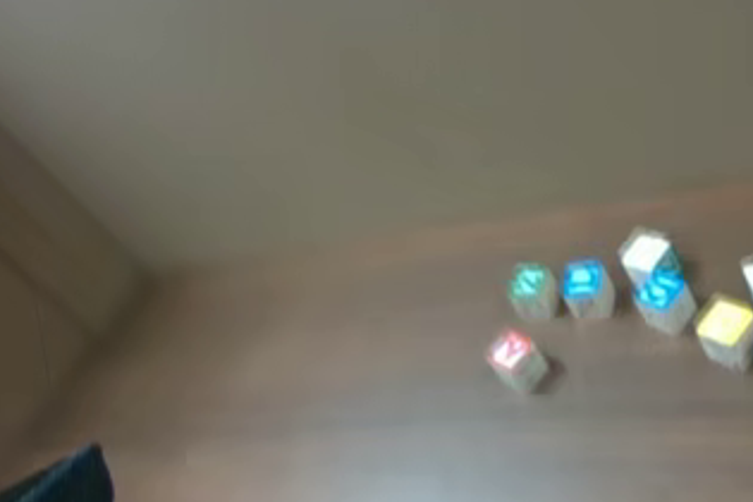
**Question:** If the robot turns its camera a little to the left, does the cream cube near (x=727, y=321) move toward the middle of the view?
**Answer:** No.

**Question:** To make the green-faced cube near (x=531, y=285) bump the cream cube near (x=727, y=321) by a sideways shove, should the shove go rightward or leftward, as the camera sees it?
**Answer:** Rightward.

